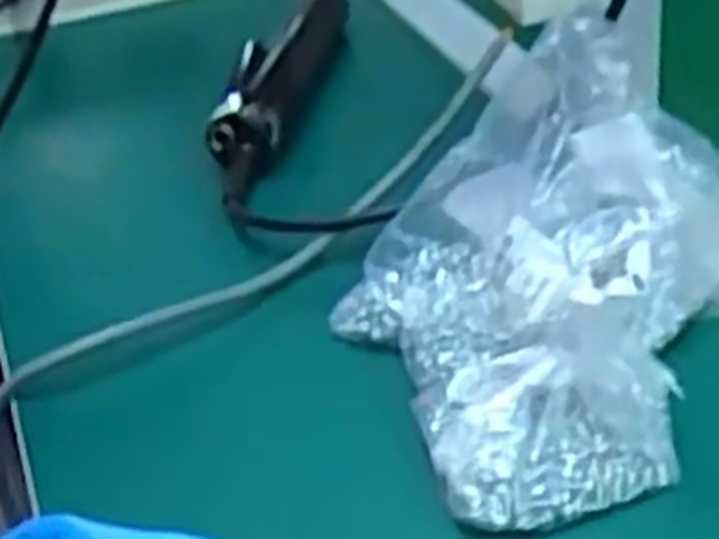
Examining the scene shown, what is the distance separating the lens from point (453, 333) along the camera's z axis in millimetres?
521

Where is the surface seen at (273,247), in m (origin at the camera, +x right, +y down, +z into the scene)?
(-0.043, -0.011, 0.632)

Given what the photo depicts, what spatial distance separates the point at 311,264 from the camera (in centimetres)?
60.6

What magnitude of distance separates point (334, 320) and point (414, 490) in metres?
0.082

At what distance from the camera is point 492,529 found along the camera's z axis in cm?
45.4

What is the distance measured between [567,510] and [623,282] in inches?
3.31

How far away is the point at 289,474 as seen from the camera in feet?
1.838

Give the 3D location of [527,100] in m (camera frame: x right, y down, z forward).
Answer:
(0.076, -0.077, 0.576)

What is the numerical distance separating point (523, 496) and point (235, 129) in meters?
0.311

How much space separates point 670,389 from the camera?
497 mm

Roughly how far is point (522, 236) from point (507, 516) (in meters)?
0.105

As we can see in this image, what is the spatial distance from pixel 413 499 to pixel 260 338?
102mm

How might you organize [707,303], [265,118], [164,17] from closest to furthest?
1. [707,303]
2. [265,118]
3. [164,17]

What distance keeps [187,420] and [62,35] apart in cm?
48.9

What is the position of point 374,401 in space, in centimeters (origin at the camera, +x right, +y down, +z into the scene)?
(0.7, 5.8, 55.3)

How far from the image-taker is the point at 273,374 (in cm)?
56.9

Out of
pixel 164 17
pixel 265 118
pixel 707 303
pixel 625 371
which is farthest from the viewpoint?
pixel 164 17

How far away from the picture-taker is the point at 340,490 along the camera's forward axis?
554mm

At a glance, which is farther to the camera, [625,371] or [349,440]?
[349,440]

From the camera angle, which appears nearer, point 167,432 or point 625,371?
point 625,371

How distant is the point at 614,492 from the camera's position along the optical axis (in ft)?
1.506

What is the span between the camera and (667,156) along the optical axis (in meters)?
0.585

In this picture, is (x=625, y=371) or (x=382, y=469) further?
(x=382, y=469)
